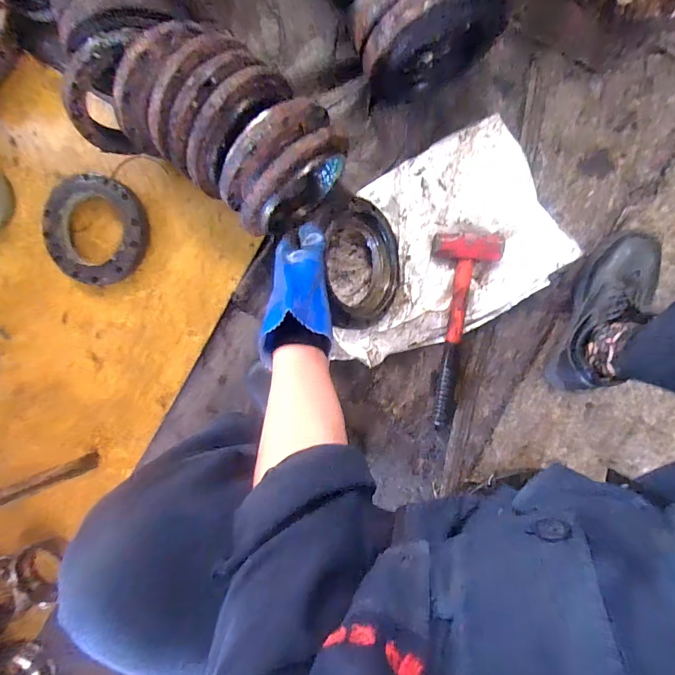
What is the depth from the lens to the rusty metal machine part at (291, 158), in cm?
57.0
